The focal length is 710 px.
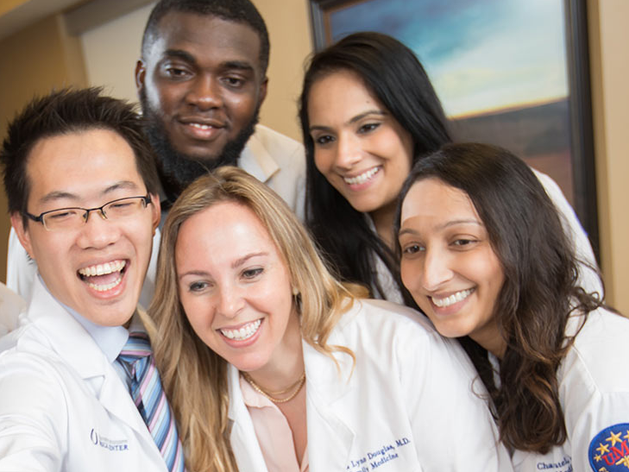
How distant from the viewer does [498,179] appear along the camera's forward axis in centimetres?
175

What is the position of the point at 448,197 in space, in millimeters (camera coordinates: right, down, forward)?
(306, -90, 1754)

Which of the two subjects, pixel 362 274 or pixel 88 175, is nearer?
pixel 88 175

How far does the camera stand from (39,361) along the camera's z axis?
5.16 feet

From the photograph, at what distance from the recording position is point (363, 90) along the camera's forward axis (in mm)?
2253

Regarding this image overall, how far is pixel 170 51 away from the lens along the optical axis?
260 cm

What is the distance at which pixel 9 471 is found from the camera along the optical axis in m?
1.14

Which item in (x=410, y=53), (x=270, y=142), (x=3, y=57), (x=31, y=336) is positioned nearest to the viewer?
(x=31, y=336)

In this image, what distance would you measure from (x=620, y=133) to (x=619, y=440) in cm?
197

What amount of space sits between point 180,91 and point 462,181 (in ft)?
4.17

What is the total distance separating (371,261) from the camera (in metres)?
2.41

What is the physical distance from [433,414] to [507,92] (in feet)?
7.08

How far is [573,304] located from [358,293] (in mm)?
527

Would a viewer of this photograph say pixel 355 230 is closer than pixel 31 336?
No

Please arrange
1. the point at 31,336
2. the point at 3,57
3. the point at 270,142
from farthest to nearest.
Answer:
the point at 3,57, the point at 270,142, the point at 31,336

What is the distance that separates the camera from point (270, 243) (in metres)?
1.75

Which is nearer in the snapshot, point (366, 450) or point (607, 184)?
point (366, 450)

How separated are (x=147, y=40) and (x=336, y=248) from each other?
3.72 feet

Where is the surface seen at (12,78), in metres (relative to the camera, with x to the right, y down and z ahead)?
(-2.62, -1.37, 5.91)

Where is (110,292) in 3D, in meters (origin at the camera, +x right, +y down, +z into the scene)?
(-0.50, 0.14, 1.68)

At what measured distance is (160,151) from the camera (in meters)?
2.64

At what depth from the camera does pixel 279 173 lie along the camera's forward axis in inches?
116

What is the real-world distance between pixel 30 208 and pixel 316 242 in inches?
41.0
